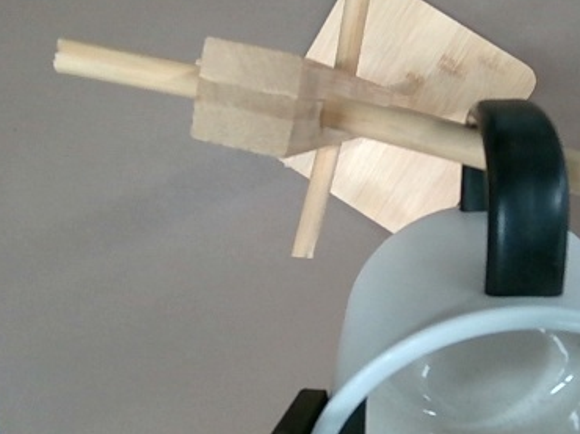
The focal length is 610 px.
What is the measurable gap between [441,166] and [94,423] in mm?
400

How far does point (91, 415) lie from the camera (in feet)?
1.94

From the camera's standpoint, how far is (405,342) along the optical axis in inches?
4.63

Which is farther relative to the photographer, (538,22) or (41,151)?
(41,151)

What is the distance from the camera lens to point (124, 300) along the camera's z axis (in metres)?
0.56

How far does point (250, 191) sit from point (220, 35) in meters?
0.13

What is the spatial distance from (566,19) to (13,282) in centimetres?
52.7

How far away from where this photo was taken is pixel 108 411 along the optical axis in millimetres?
585

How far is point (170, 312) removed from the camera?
0.55 metres

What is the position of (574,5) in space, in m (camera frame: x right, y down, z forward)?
(0.209, -0.156, 0.423)

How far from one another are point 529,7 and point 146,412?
477mm

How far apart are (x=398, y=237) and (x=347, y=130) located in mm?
38

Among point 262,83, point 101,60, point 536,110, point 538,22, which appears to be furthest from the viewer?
point 538,22

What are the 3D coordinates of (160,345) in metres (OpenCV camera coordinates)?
(-0.114, 0.115, 0.559)

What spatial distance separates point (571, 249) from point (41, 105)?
0.51 m

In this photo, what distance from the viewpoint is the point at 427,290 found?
13.6cm

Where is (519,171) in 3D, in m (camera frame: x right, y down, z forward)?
(0.045, -0.009, 0.116)

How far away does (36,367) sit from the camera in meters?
0.60

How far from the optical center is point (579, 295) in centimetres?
11.9

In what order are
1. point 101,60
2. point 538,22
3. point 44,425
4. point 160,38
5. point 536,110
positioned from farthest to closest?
point 44,425
point 160,38
point 538,22
point 101,60
point 536,110

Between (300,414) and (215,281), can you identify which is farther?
(215,281)

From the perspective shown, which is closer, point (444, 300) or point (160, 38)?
point (444, 300)

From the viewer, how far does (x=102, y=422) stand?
58.9cm
